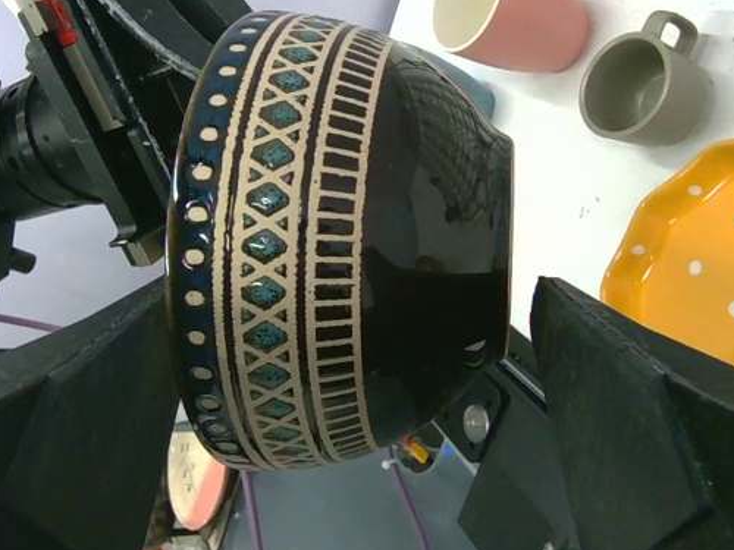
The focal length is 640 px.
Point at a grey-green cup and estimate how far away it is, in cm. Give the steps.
Pixel: (651, 115)
Edge pixels: (634, 143), (661, 11)
Span in pixels = sqrt((661 - 634)^2 + (143 - 11)^2) = 135 px
Physical span: about 8.2 cm
Distance from the camera = focal length * physical span / span in pixels = 640 * 8.2 / 135 = 38.9 cm
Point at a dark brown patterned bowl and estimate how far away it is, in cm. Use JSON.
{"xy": [339, 207], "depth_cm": 11.2}
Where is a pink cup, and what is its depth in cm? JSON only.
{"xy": [507, 12], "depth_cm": 43.7}
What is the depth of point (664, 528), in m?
0.083
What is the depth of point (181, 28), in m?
0.199
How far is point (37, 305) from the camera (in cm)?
70.8
